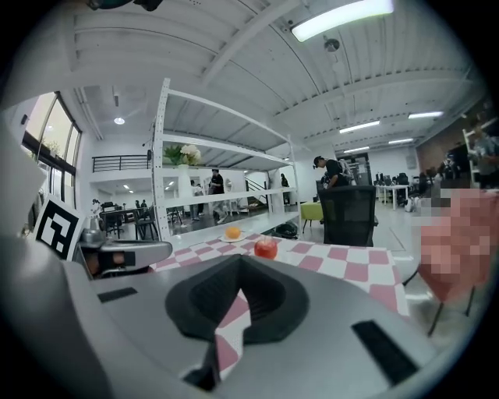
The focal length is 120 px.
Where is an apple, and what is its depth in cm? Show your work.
Position in the image: (265, 248)
Opposite edges: (254, 248), (277, 248)
Apparent size = 277 - 254 = 23 px
Actual size ≈ 7.5 cm
Depth = focal length * actual size / apparent size = 120 * 7.5 / 23 = 39.1 cm
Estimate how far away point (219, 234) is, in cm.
106.2
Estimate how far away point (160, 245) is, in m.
0.118
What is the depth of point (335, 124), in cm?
278.4
